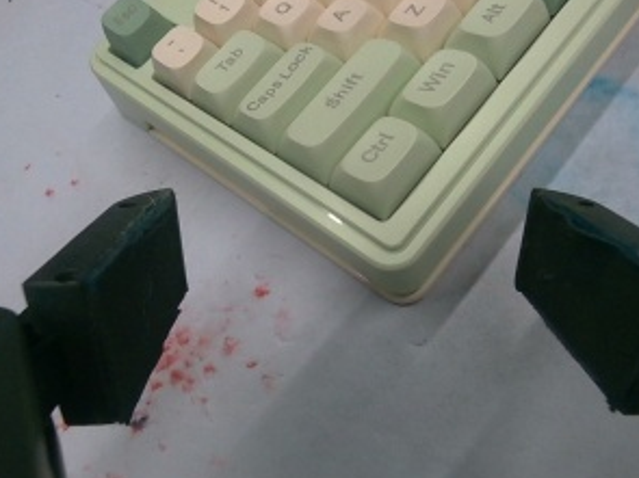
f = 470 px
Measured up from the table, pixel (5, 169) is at 0 centimetres.
